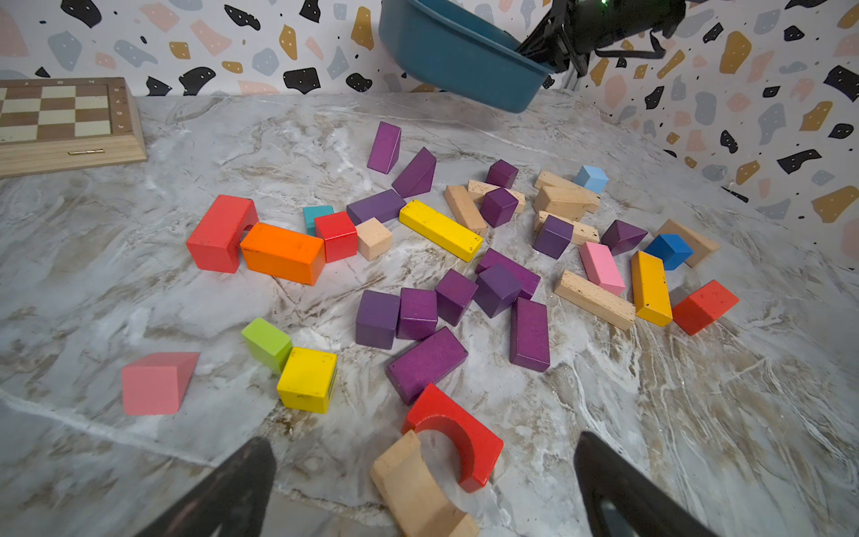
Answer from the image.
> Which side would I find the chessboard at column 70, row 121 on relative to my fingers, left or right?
left
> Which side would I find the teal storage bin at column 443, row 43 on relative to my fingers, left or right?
right
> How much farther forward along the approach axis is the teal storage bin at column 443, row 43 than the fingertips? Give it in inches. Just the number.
13
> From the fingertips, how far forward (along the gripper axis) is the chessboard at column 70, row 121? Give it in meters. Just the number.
0.25
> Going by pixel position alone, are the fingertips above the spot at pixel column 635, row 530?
Yep
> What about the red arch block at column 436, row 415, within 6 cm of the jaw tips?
Nope
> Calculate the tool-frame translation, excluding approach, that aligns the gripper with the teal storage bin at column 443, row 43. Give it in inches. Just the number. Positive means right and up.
1, 6
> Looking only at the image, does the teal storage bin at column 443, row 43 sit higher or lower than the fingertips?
Higher
